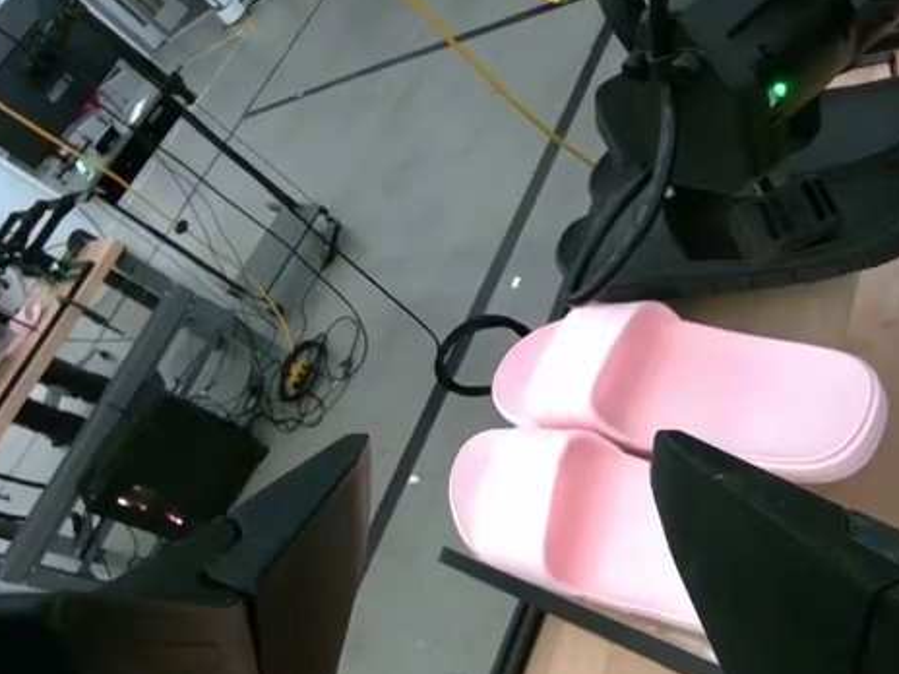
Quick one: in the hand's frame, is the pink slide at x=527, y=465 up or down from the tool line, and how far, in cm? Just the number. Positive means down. 14.8
